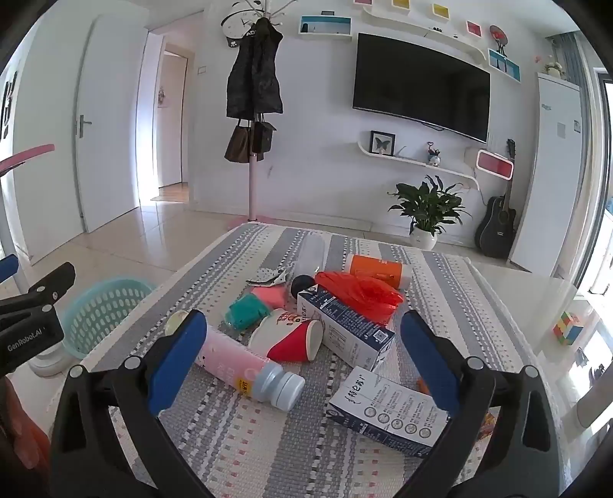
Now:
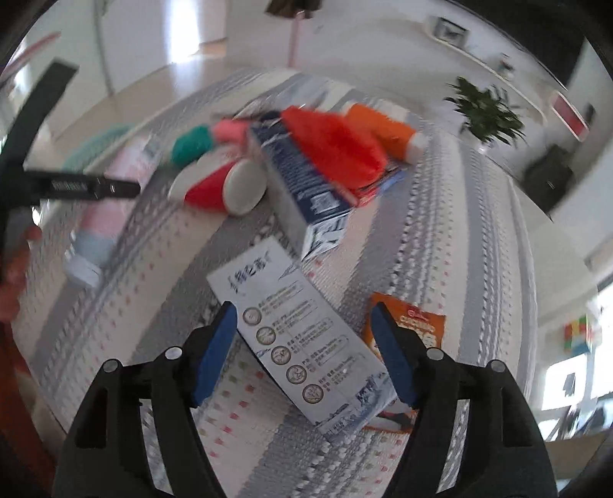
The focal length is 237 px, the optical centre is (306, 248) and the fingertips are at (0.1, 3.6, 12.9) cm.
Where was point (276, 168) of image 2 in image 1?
[340, 323]
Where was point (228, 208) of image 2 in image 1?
[308, 358]
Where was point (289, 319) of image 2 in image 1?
[391, 404]
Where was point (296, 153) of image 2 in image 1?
[348, 310]
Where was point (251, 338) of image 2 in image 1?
[376, 422]
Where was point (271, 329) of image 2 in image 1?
[384, 413]
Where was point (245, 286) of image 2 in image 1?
[357, 398]
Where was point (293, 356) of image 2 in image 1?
[403, 421]
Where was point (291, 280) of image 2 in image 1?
[382, 385]
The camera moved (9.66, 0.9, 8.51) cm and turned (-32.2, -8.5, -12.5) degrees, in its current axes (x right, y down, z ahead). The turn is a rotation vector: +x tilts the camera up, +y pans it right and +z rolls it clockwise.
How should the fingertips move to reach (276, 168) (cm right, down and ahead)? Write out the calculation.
Match in image 1: (340, 323)
Lens distortion: small
With the camera's turn undone = (340, 323) rotated by (32.2, 8.5, 12.5) degrees = (374, 197)
Parallax in x = 374 - 276 = 98 px
Pixels from centre = 374 - 306 = 68 px
Depth = (focal length · move right - pixels from centre · move ahead) / parallax = (237 · 9.66 - 68 · 8.51) / 98 = (2289.42 - 578.68) / 98 = 1710.74 / 98 = 17.5 cm
Right of the camera ≈ -2.3 cm
Down from the camera ≈ -6.2 cm
Offset = (right, down, depth) - fingertips = (-2.3, -6.2, 17.5) - (0.1, 3.6, 12.9) = (-2.4, -9.8, 4.6) cm
Between the fingers? no
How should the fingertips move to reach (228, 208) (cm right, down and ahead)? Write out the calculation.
Match in image 1: (308, 358)
Lens distortion: small
With the camera's turn undone = (308, 358) rotated by (32.2, 8.5, 12.5) degrees = (334, 220)
Parallax in x = 334 - 228 = 106 px
Pixels from centre = 334 - 306 = 28 px
Depth = (focal length · move right - pixels from centre · move ahead) / parallax = (237 · 9.66 - 28 · 8.51) / 106 = (2289.42 - 238.28) / 106 = 2051.14 / 106 = 19.4 cm
Right of the camera ≈ -6.6 cm
Down from the camera ≈ -3.4 cm
Offset = (right, down, depth) - fingertips = (-6.6, -3.4, 19.4) - (0.1, 3.6, 12.9) = (-6.7, -7.0, 6.5) cm
Between the fingers? no
